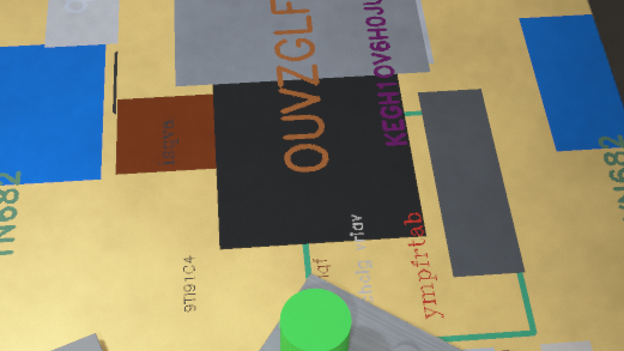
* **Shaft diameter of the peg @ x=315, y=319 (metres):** 0.035
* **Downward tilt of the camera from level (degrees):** 54
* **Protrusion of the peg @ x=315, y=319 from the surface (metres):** 0.038
